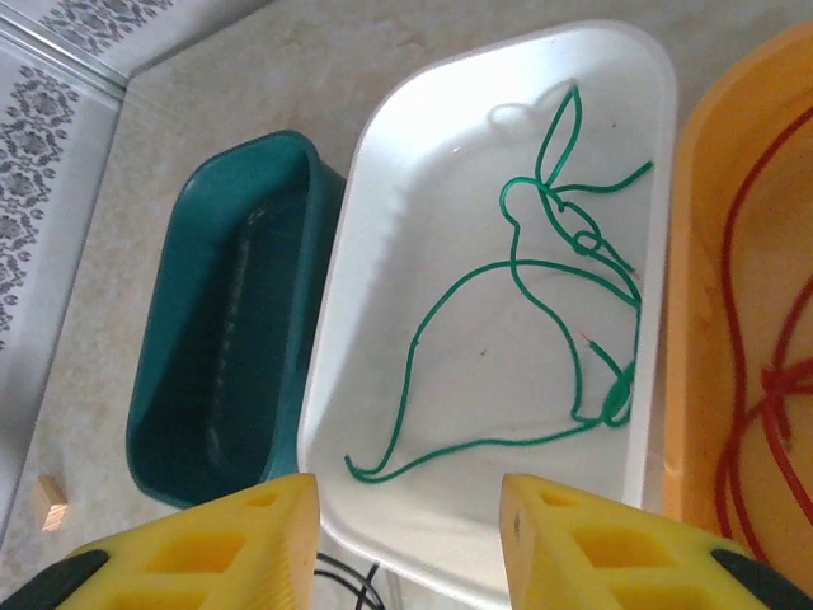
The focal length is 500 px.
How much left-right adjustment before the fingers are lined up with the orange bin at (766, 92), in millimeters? 130 mm to the right to line up with the orange bin at (766, 92).
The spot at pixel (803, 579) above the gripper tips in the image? No.
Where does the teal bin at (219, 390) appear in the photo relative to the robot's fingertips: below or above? The teal bin at (219, 390) appears above the robot's fingertips in the photo.
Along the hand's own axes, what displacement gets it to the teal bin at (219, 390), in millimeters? Measured from the fingertips in the tool frame, the teal bin at (219, 390) lies 150 mm to the left, 160 mm down and 265 mm forward.
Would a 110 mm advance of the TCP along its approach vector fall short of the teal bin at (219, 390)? yes
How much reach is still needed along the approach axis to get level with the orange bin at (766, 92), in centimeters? About 12.5 cm along the axis.
